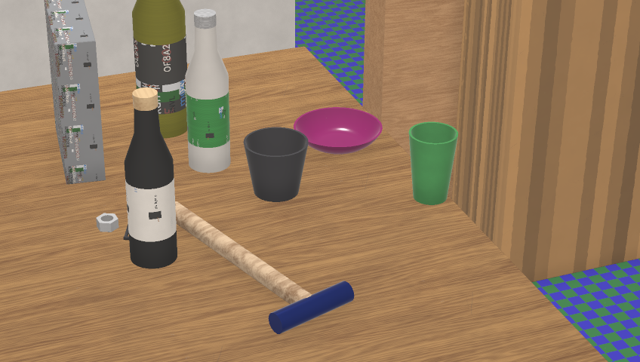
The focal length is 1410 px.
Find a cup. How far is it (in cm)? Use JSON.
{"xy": [432, 161], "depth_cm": 188.9}
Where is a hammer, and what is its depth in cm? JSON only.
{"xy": [268, 276], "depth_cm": 172.7}
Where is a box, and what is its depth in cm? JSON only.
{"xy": [75, 90], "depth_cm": 190.5}
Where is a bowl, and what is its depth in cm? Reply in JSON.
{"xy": [339, 129], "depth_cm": 211.5}
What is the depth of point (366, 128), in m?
2.101
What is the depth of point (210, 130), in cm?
197.1
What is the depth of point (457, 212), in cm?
191.3
